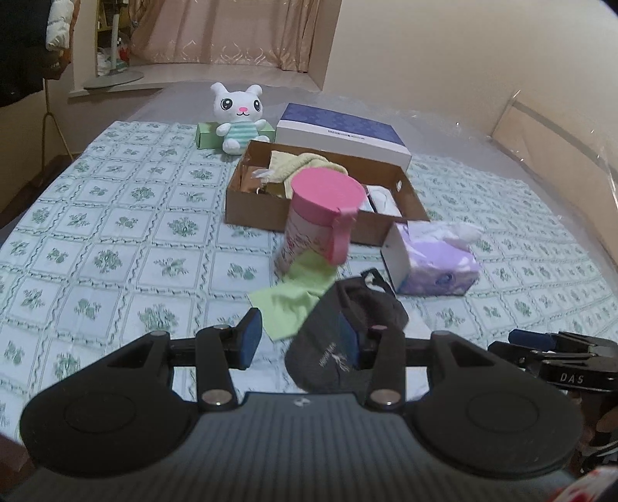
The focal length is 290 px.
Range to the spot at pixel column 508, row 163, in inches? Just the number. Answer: 45.0
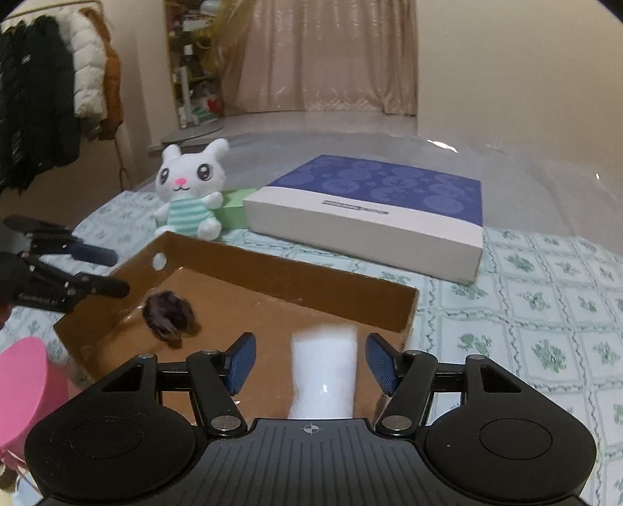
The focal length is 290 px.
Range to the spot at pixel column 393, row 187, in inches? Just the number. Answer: 17.6
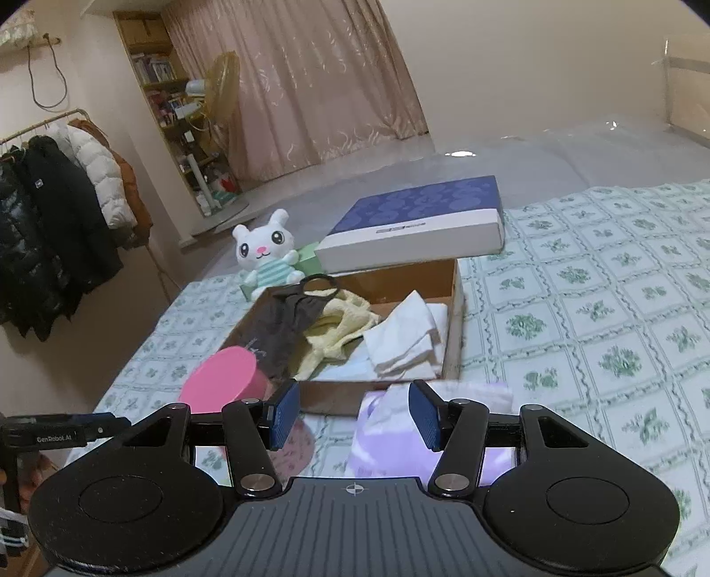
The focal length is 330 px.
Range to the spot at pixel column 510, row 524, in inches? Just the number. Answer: 1.8
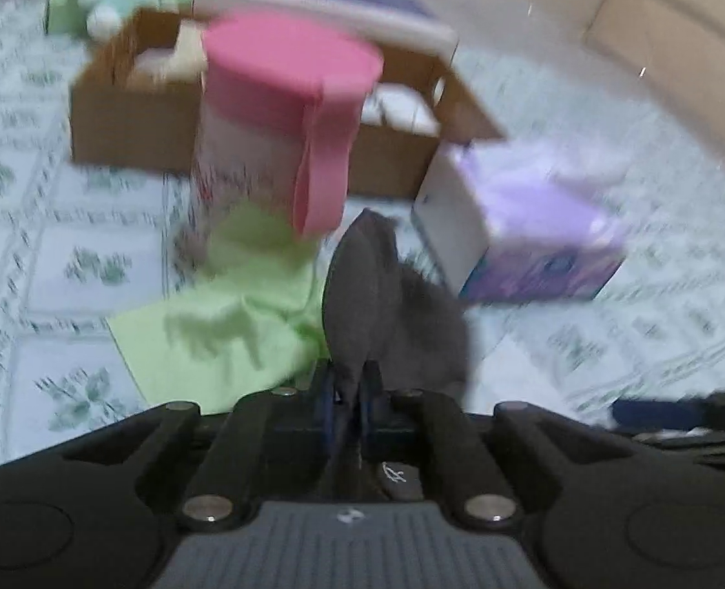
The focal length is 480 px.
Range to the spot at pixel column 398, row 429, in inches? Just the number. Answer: 3.8
